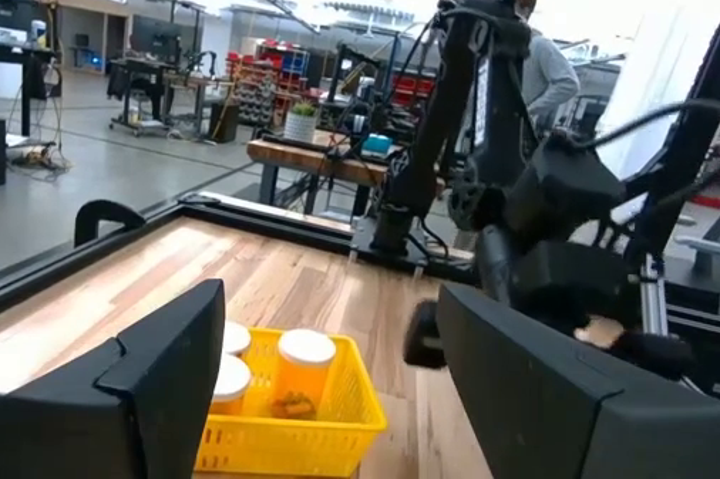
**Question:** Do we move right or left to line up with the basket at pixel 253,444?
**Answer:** Left, judging by the image.

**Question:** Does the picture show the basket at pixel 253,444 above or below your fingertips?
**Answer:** The basket at pixel 253,444 appears below the fingertips in the picture.

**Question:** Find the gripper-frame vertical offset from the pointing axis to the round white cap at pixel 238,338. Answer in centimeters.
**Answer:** It's 15.2 cm down in the gripper's frame.

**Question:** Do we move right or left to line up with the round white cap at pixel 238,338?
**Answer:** Left, judging by the image.

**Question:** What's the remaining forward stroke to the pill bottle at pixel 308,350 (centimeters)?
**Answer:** About 21.5 cm.

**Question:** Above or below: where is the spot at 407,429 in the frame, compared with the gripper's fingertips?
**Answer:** In the frame, the spot at 407,429 is below the gripper's fingertips.

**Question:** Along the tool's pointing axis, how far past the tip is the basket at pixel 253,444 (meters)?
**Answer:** Close to 0.141 m.

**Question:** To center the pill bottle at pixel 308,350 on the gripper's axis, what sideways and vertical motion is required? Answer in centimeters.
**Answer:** The gripper should go 0.2 cm left and 16.2 cm down.

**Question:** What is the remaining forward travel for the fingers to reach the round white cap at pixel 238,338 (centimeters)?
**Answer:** Approximately 21.6 cm.

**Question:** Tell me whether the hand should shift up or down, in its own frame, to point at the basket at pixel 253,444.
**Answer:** In the gripper's frame, pointing straight at the basket at pixel 253,444 requires the gripper to move down.

